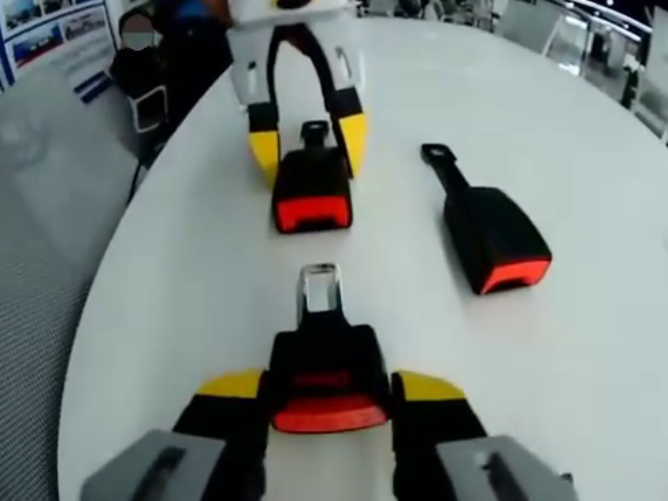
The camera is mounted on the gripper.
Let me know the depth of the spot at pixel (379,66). 44 cm
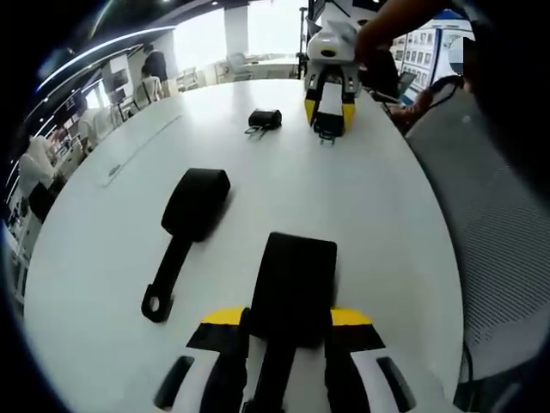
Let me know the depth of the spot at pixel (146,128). 37 cm
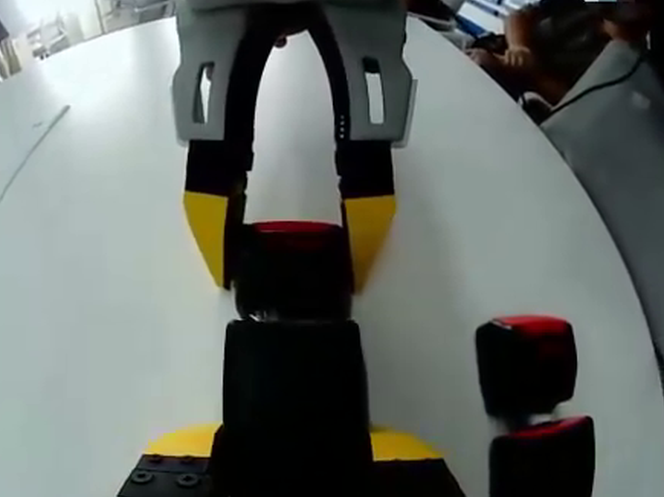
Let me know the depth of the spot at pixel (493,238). 19 cm
